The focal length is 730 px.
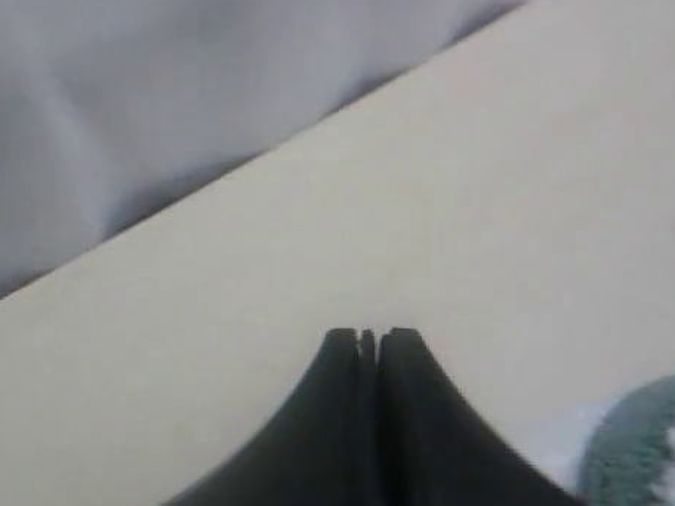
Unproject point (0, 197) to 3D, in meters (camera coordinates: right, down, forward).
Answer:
(-0.177, -0.030, 0.400)

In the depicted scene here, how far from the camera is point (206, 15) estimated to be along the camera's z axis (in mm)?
436

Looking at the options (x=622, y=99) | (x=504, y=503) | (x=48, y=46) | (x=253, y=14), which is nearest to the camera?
(x=504, y=503)

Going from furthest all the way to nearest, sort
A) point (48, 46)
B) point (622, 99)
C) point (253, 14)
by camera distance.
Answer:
point (622, 99) → point (253, 14) → point (48, 46)

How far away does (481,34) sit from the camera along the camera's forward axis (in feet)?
2.128

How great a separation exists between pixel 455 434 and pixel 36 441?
34.3cm

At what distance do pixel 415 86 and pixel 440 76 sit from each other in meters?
0.027

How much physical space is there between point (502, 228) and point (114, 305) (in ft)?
0.809

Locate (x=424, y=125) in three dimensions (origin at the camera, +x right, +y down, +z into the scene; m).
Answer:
(0.067, -0.099, 0.555)

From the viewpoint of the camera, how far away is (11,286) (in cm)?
44.0

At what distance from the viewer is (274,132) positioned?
1.764 feet

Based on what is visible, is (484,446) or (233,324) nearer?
(484,446)

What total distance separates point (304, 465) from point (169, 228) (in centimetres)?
41.7

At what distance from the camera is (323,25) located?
0.515 meters

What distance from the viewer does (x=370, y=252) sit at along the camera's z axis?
0.464 meters

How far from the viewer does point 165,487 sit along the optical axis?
36.0 centimetres

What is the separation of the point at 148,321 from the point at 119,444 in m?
0.076

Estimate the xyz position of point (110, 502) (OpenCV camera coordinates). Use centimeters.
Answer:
(-10.5, 11.6, 35.6)

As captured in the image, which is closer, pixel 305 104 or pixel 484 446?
pixel 484 446

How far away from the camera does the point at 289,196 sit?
0.500 metres

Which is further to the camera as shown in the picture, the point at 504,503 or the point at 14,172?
the point at 14,172

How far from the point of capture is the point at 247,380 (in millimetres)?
400

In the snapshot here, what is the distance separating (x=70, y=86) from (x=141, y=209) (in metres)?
0.107
